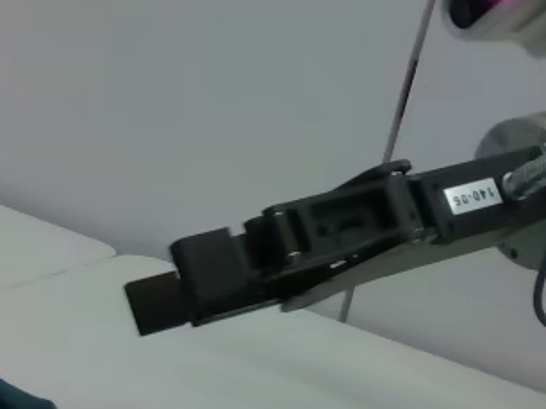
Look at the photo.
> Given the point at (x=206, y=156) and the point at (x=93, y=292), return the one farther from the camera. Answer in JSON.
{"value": "point at (x=206, y=156)"}
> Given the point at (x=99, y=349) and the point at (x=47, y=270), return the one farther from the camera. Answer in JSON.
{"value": "point at (x=47, y=270)"}
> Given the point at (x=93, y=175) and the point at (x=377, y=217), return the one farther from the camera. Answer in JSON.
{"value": "point at (x=93, y=175)"}
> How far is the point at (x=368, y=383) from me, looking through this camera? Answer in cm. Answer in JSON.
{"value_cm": 73.2}
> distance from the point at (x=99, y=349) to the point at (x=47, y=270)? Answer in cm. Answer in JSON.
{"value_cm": 14.5}
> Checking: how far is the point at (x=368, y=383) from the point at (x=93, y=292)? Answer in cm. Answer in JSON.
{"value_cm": 20.3}
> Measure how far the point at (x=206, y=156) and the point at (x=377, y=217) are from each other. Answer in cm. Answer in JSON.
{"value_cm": 46.4}
